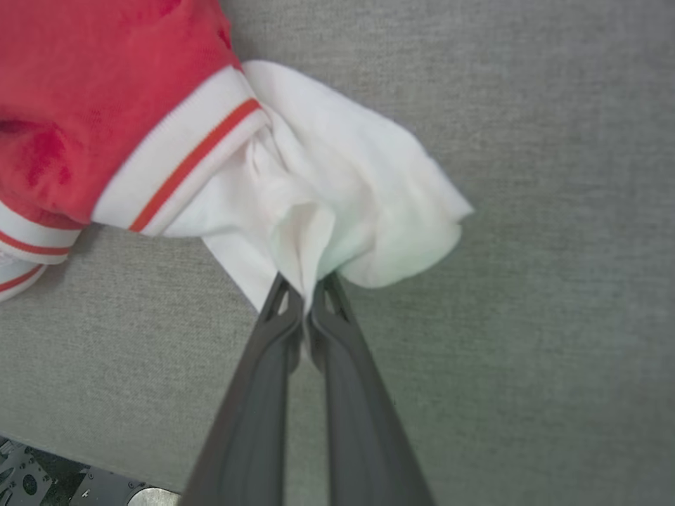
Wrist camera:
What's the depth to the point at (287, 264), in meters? The camera is 0.090 meters from the point at (287, 264).
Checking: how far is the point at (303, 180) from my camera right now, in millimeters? I'd say 94 millimeters.
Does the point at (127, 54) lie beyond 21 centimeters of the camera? No
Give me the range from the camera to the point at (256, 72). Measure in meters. 0.106 meters.
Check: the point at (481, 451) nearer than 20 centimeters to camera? Yes
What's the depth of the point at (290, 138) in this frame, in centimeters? 9.8 centimeters.
